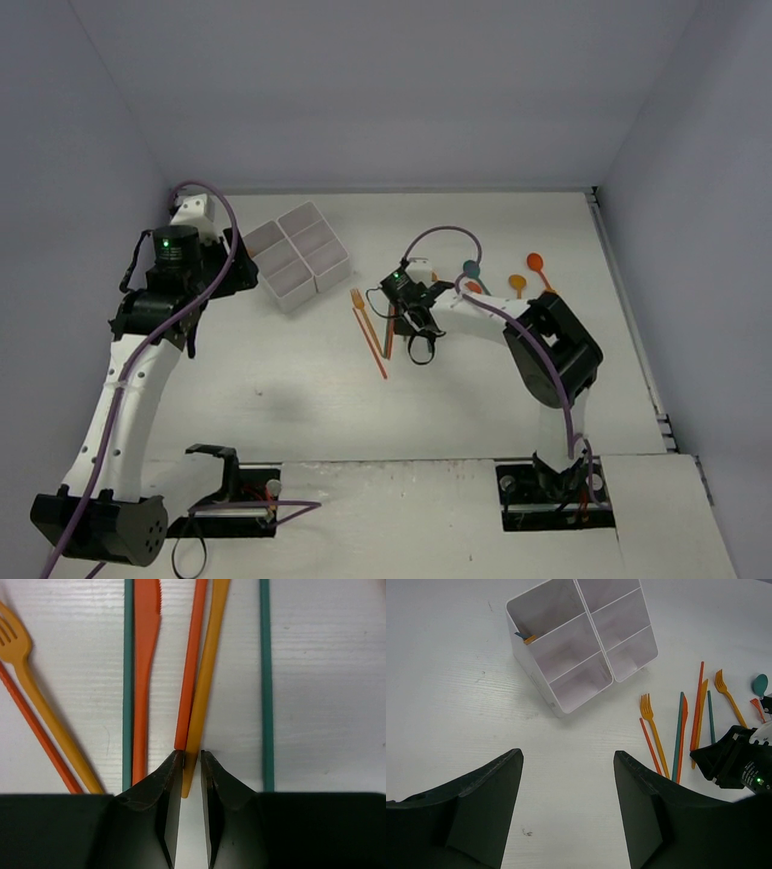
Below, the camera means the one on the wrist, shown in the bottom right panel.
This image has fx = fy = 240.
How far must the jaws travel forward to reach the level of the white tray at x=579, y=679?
243 millimeters
